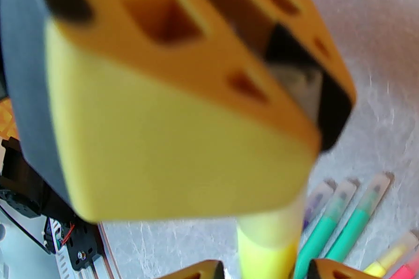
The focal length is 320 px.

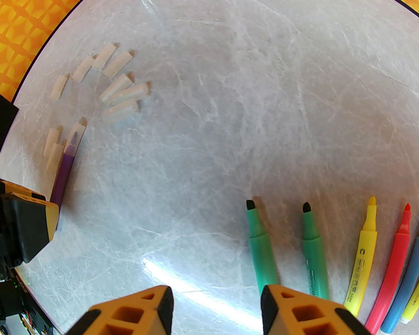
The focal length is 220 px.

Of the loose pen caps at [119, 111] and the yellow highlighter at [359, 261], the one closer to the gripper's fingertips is the yellow highlighter.
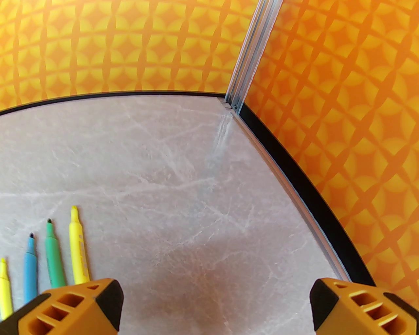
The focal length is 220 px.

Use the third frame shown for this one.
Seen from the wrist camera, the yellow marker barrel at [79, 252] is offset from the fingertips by 4.8 in to the left.
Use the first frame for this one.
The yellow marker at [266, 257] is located 0.9 in from the end effector's fingertips.
